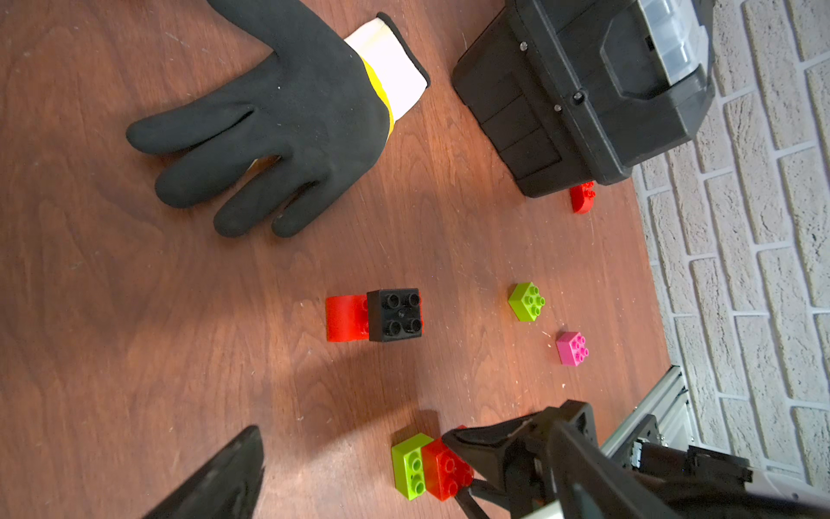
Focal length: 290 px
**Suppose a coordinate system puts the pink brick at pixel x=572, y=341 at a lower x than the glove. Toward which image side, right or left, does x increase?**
left

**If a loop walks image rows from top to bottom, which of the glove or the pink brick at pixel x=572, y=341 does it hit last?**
the pink brick

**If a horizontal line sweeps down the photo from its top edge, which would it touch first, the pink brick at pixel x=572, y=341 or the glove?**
the glove

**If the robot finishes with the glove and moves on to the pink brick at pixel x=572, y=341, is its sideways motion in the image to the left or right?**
right

